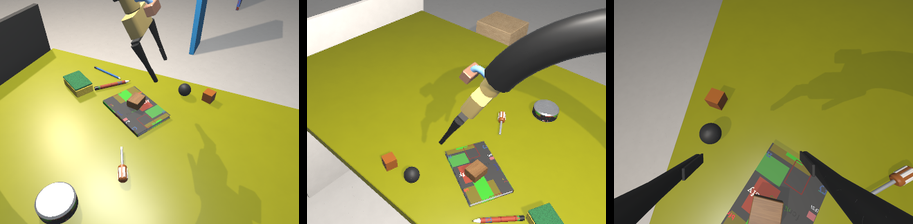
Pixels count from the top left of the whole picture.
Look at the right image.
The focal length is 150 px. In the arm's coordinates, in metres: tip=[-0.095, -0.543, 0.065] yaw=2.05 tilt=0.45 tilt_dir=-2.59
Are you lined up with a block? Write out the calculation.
Block: pixel (765, 210)
Going straight down, the gripper lands at: (758, 165)
Error right in the image: about 0.011 m
Error up in the image: about -0.067 m
Image right, in the arm's axes = (cos(yaw), sin(yaw)) = (cos(2.05), sin(2.05)) = (-0.461, 0.887)
Image up, in the arm's axes = (-sin(yaw), cos(yaw)) = (-0.887, -0.461)
Move = error right * image right + error up * image up = 0.011 * (-0.461, 0.887) + (-0.067) * (-0.887, -0.461) = (0.054, 0.041) m
Target = tip + move = (-0.095, -0.543) + (0.054, 0.041) = (-0.041, -0.502) m
Length of the move = sqrt(0.054^2 + 0.041^2) = 0.068 m
Lined up (within 0.02 m)? 0.068 >= 0.02, so no
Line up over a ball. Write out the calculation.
Ball: pixel (710, 133)
Going straight down, the gripper lands at: (758, 165)
Error right in the image: about -0.089 m
Error up in the image: about 0.057 m
Image right, in the arm's axes = (cos(yaw), sin(yaw)) = (cos(2.05), sin(2.05)) = (-0.461, 0.887)
Image up, in the arm's axes = (-sin(yaw), cos(yaw)) = (-0.887, -0.461)
Move = error right * image right + error up * image up = -0.089 * (-0.461, 0.887) + 0.057 * (-0.887, -0.461) = (-0.010, -0.105) m
Target = tip + move = (-0.095, -0.543) + (-0.010, -0.105) = (-0.105, -0.648) m
Length of the move = sqrt((-0.010)^2 + (-0.105)^2) = 0.105 m
Lined up before moving (within 0.02 m)? 0.105 >= 0.02, so no
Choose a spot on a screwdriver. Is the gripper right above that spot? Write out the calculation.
Screwdriver: pixel (897, 179)
Going straight down, the gripper lands at: (758, 165)
Error right in the image: about 0.242 m
Error up in the image: about -0.027 m
Image right, in the arm's axes = (cos(yaw), sin(yaw)) = (cos(2.05), sin(2.05)) = (-0.461, 0.887)
Image up, in the arm's axes = (-sin(yaw), cos(yaw)) = (-0.887, -0.461)
Move = error right * image right + error up * image up = 0.242 * (-0.461, 0.887) + (-0.027) * (-0.887, -0.461) = (-0.088, 0.227) m
Target = tip + move = (-0.095, -0.543) + (-0.088, 0.227) = (-0.183, -0.316) m
Length of the move = sqrt((-0.088)^2 + 0.227^2) = 0.243 m
Lined up (within 0.02 m)? 0.243 >= 0.02, so no
